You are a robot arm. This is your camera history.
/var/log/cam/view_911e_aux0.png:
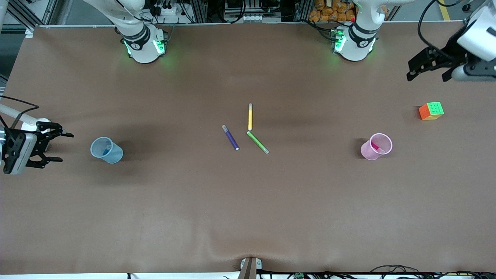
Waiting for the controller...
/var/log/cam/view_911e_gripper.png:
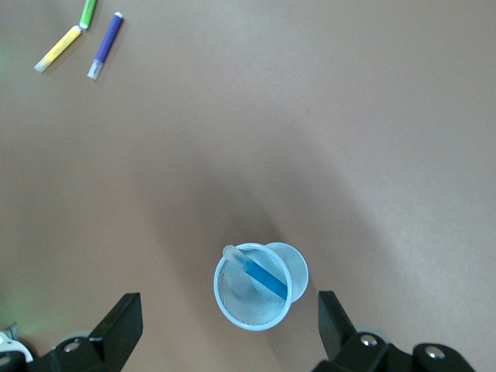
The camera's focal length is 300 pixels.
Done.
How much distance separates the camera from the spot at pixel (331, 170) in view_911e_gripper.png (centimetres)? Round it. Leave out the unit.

39

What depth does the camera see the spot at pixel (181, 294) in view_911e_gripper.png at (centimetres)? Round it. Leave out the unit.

45

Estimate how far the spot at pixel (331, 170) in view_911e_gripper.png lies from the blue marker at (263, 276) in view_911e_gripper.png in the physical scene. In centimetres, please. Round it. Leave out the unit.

16

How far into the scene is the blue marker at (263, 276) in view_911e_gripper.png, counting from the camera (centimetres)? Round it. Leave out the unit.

33

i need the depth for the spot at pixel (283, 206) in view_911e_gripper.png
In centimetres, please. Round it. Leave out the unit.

41

